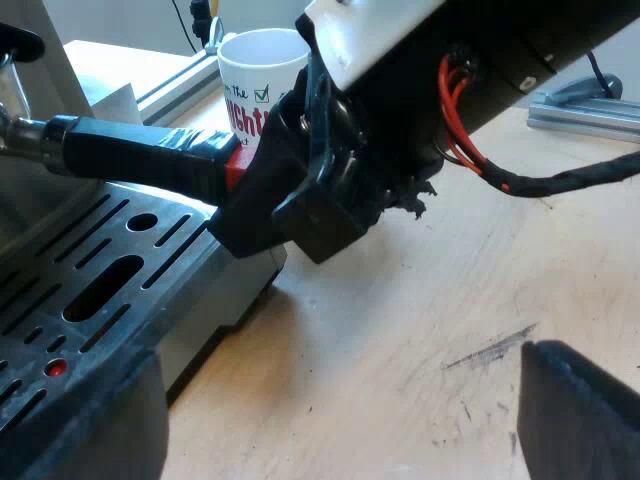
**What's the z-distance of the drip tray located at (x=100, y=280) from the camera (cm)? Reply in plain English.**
Depth: 34.3 cm.

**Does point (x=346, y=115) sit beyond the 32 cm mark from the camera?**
no

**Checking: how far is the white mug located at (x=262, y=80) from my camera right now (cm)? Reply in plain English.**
The depth is 47.1 cm.

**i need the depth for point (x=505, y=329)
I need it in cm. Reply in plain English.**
Depth: 37.2 cm.

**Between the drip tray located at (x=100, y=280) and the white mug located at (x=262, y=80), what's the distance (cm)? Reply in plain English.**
Estimated: 21.2 cm.

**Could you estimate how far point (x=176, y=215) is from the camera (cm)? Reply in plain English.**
38.4 cm or so.

